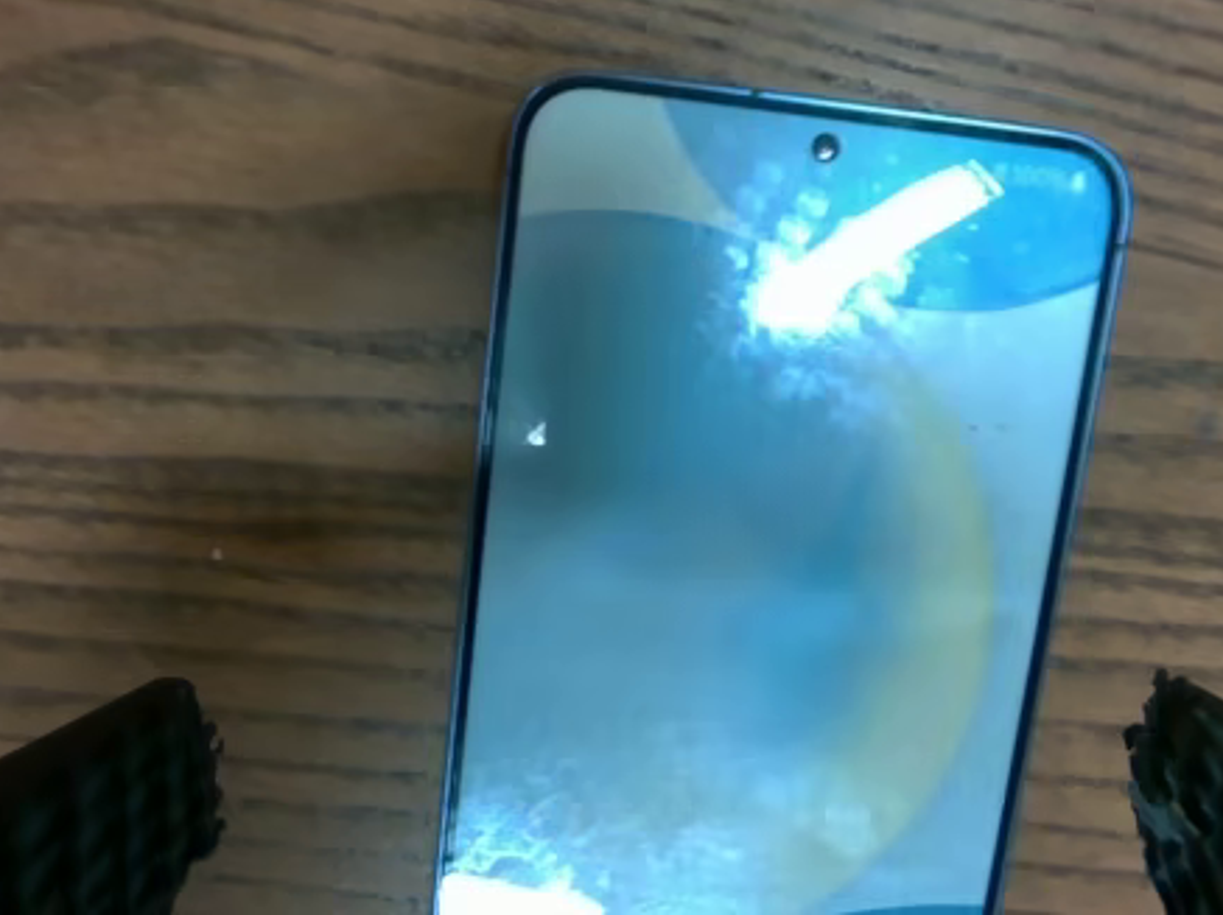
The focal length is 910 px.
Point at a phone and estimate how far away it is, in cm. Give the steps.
Location: (810, 272)
Opposite edges: (480, 489), (1064, 550)
Apparent size = √((1064 - 480)² + (550 - 489)²) = 587 px
True size ≈ 7.4 cm
Depth = focal length · true size / apparent size = 910 · 7.4 / 587 = 11.5 cm
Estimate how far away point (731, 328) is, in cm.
11.0
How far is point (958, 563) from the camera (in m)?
0.114
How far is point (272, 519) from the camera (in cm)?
12.1
